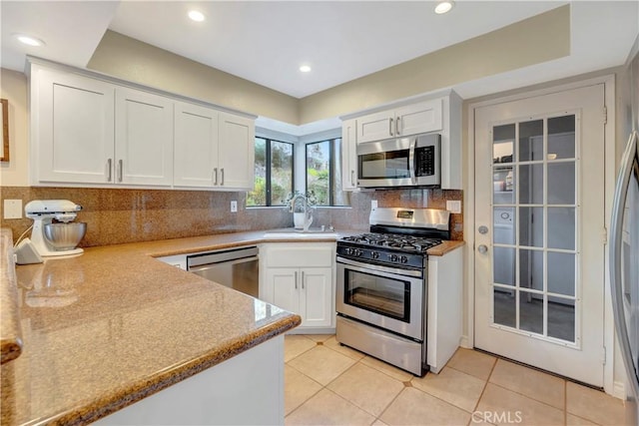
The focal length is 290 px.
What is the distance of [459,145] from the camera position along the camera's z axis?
2445 mm

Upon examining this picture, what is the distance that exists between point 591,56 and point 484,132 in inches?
29.9

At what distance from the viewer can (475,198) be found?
8.03ft

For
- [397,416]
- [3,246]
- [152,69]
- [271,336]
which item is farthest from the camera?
[152,69]

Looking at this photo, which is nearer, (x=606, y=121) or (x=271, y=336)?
(x=271, y=336)

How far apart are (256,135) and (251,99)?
2.05 ft

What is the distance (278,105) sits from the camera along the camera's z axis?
3.04 metres

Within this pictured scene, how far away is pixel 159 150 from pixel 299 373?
6.53 ft

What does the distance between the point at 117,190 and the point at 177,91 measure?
3.00 ft

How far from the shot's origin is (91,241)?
2.16 m

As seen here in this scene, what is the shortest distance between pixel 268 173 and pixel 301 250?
1.33 m

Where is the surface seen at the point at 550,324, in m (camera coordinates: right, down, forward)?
(1.72, 0.83, 2.15)

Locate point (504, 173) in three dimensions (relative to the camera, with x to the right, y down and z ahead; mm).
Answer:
(1481, -319, 2316)

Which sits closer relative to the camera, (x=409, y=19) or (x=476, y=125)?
(x=409, y=19)

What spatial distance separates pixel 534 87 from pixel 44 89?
10.9 feet

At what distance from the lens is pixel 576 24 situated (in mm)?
1462

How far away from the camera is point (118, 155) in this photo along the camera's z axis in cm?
203

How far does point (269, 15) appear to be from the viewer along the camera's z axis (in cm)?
183

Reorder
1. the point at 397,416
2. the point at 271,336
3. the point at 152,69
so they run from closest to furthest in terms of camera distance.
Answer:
1. the point at 271,336
2. the point at 397,416
3. the point at 152,69

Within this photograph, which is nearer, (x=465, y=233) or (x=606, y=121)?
(x=606, y=121)

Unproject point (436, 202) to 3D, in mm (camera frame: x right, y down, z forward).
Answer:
(1073, -100, 2648)

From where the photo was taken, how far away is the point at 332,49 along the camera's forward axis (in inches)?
87.6

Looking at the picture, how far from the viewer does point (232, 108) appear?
2656 mm
